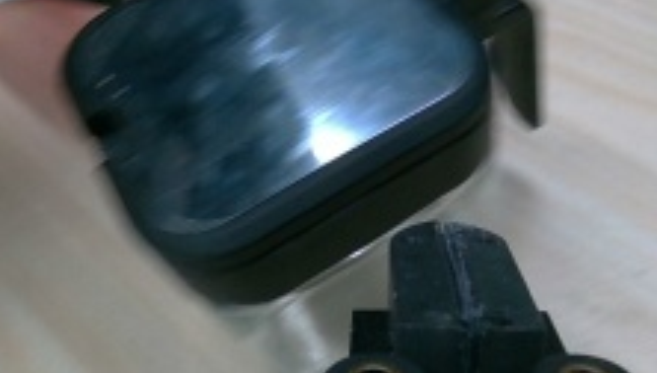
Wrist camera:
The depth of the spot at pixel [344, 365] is 73 millimetres.
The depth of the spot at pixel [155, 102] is 125 millimetres.
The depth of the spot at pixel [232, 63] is 126 millimetres.
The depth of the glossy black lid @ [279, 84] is 121 millimetres.
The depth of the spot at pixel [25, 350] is 204 millimetres.
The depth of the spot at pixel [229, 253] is 107 millimetres.
